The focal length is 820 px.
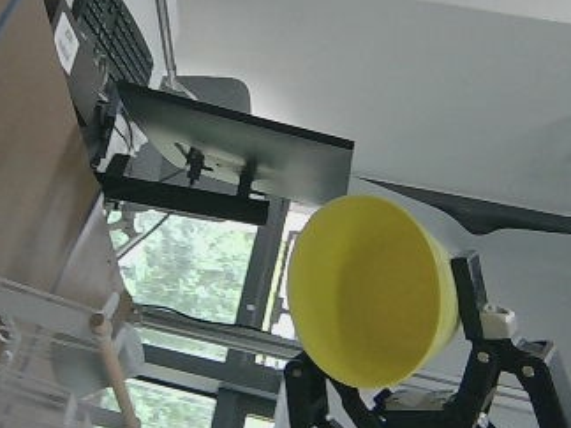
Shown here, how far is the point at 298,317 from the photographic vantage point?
43.9 centimetres

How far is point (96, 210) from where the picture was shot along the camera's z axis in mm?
1014

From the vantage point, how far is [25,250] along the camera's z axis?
868mm

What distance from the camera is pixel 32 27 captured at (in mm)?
795

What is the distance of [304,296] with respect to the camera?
0.443 meters

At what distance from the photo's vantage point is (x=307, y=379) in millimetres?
452

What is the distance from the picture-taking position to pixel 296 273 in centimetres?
44.6
